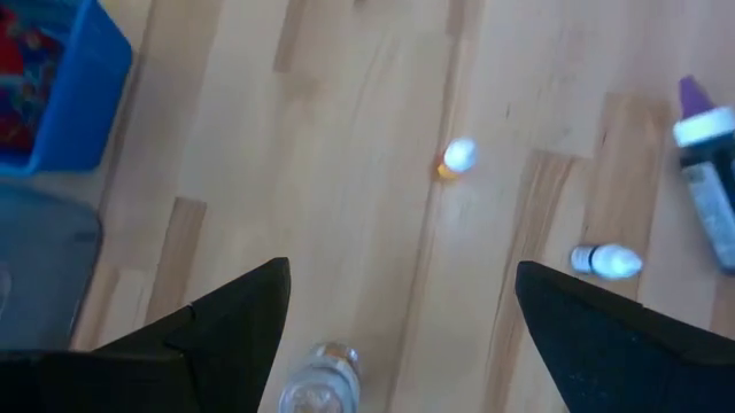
Input: Is the purple-capped bottle seen at (x=706, y=172) sitting left or right of the tiny white-capped bottle seen at (x=461, y=155) in the photo?
Output: right
Input: Down or up in the image: which way moves the gripper toward the tiny white-capped bottle seen at (x=461, y=155)?
Output: up
Input: Can you tell me whether moving the gripper 2 inches forward would bring its fingertips beyond the purple-capped bottle seen at (x=706, y=172)? Write 1 for yes and 0 for no.
Output: 0
